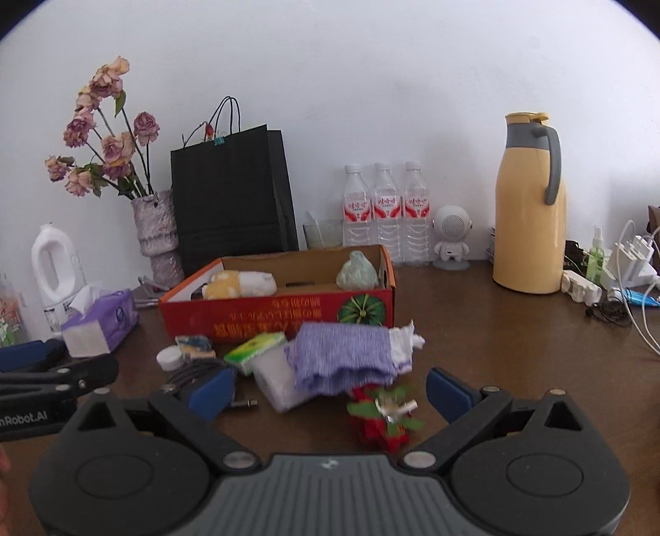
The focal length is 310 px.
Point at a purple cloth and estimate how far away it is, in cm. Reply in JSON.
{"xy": [331, 358], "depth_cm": 25.7}
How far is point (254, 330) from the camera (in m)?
0.391
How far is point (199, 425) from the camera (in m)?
0.066
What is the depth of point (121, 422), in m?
0.060
